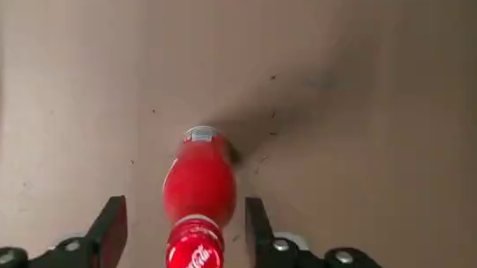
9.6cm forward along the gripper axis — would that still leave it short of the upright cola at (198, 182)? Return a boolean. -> False
